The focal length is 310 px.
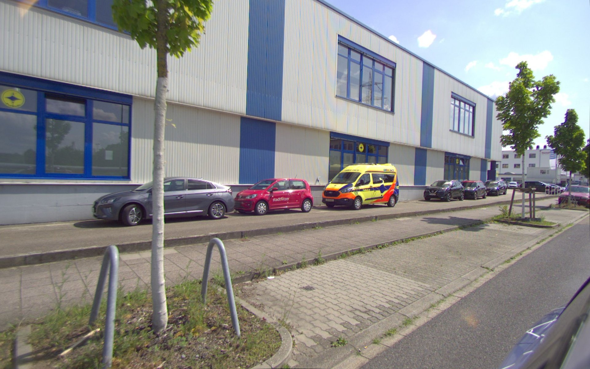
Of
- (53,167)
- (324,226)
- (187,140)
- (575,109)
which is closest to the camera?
(324,226)

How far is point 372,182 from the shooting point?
1610 centimetres

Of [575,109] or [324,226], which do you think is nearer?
[324,226]

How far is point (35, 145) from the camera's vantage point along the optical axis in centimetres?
918

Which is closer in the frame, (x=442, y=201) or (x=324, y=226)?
(x=324, y=226)

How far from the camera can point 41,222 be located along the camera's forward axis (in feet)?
30.0

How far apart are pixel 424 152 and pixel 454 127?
19.9ft

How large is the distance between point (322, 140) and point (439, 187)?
11.6 metres

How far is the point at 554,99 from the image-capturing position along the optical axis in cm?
1128

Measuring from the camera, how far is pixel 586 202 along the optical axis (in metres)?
21.5

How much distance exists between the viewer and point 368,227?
8611mm

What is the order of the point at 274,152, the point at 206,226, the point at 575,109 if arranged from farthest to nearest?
the point at 575,109 → the point at 274,152 → the point at 206,226

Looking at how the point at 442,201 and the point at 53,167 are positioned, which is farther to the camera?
the point at 442,201

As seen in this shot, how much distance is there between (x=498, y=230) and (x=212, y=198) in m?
9.26

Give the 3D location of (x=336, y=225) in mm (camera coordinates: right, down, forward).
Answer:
(1293, 1215, 8566)

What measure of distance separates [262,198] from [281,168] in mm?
3339

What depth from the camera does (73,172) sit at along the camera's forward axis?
32.3 feet

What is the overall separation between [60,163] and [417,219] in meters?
11.8

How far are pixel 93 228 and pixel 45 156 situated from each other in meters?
3.03

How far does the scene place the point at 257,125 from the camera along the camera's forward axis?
46.8 ft

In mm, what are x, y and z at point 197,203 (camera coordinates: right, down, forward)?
(-3128, 731, 10174)

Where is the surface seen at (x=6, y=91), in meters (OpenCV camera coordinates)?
(-8.06, -2.45, 8.64)

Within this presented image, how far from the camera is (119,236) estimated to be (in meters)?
7.15
